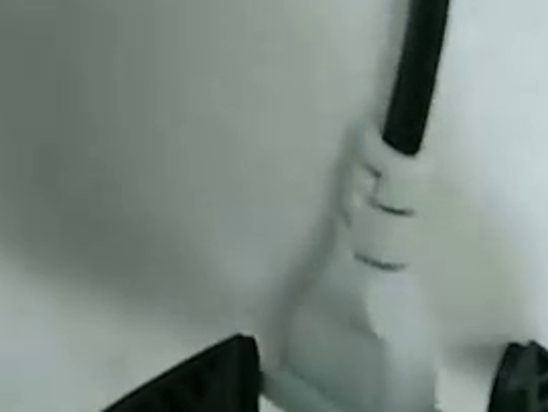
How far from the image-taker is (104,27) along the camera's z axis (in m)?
0.123

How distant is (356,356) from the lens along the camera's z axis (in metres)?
0.128

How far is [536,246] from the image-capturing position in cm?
13.7

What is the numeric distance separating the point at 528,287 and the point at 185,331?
0.185 ft

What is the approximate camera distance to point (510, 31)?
11.9cm

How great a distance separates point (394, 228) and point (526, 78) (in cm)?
2.8

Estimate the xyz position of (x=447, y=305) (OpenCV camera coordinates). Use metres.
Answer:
(0.028, 0.016, 0.147)

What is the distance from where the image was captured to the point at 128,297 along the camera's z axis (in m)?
0.150

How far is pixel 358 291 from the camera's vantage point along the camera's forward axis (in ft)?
0.419

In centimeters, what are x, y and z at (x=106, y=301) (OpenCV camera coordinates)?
(-2.8, 1.6, 15.1)

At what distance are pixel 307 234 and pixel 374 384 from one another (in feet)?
0.085

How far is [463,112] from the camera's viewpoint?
127 mm

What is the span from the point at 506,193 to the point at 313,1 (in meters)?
0.041

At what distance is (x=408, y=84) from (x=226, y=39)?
0.99 inches

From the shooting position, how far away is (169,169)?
0.443 feet

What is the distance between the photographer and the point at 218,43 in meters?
0.123

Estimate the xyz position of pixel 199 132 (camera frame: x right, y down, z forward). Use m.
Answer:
(-0.011, -0.010, 0.131)

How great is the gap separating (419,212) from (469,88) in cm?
2.1
